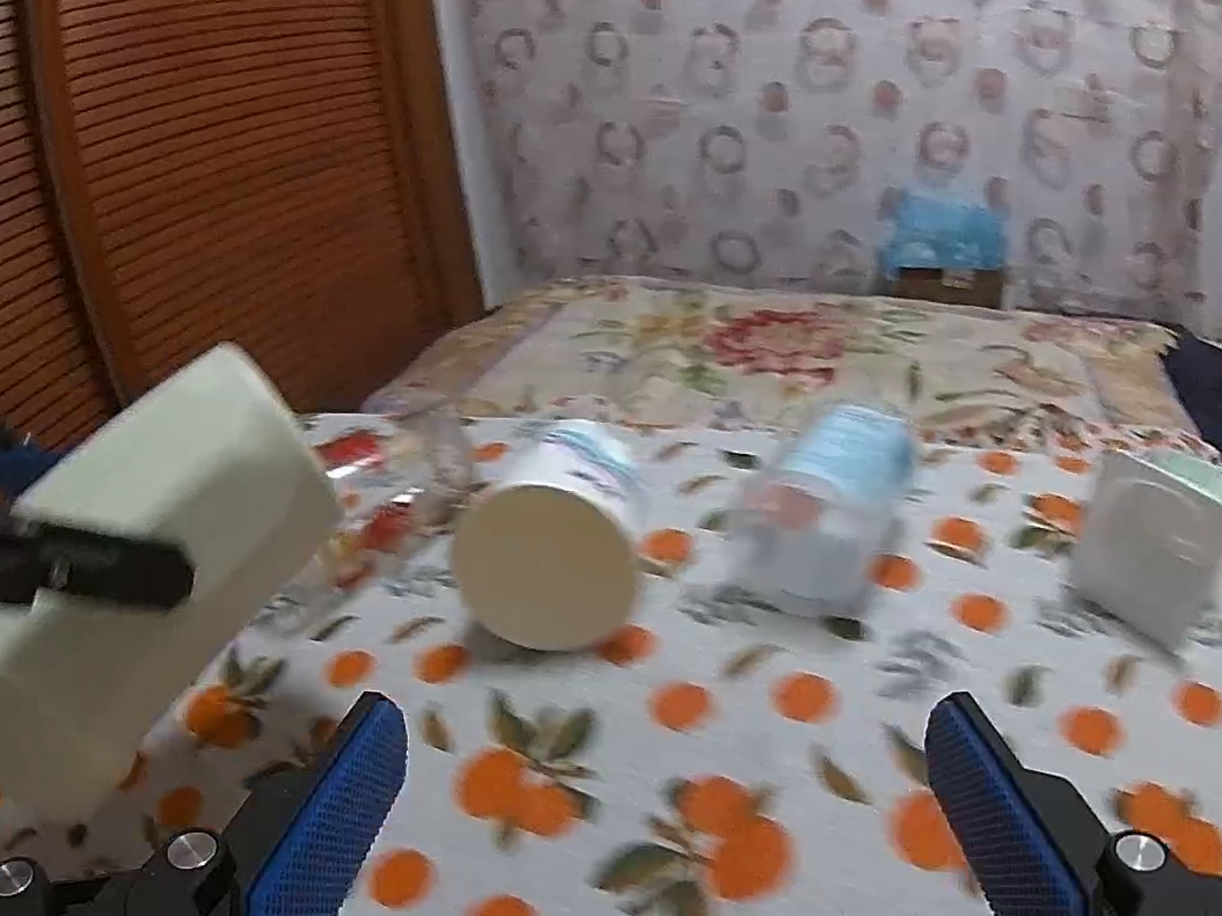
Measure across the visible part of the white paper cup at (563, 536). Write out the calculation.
True size ~ 6.4 cm
Edge pixels: (453, 536), (634, 536)
Size in pixels = 634 - 453 = 181 px
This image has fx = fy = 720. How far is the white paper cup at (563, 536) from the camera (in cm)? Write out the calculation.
Depth = focal length * true size / size in pixels = 720 * 6.4 / 181 = 25.5 cm
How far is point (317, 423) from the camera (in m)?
0.479
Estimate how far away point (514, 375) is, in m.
1.109
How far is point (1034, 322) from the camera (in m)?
1.231
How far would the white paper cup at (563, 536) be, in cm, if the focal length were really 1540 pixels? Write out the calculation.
Depth = focal length * true size / size in pixels = 1540 * 6.4 / 181 = 54.5 cm
